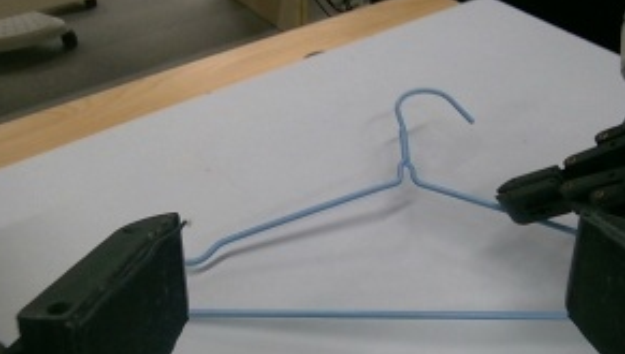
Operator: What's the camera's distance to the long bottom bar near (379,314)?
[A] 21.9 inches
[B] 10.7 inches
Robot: B
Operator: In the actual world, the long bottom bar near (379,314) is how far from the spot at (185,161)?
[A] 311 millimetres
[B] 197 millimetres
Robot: B
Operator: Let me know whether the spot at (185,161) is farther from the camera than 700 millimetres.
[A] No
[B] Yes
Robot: A
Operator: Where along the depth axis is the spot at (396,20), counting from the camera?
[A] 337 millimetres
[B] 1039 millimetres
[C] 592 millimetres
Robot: C
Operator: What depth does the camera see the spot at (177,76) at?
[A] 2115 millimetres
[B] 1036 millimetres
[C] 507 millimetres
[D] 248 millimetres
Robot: C
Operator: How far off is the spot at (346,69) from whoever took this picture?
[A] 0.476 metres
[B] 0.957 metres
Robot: A
